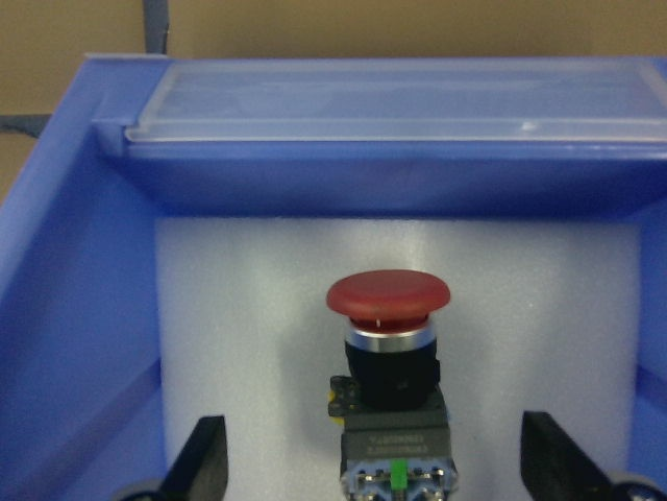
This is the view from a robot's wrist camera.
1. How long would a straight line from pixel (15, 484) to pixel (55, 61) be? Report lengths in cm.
15.9 cm
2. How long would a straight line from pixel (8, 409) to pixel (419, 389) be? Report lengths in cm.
11.1 cm
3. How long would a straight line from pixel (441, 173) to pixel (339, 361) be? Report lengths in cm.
8.3 cm
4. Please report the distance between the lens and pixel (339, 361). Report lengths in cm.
18.6 cm
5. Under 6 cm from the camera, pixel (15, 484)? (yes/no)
no
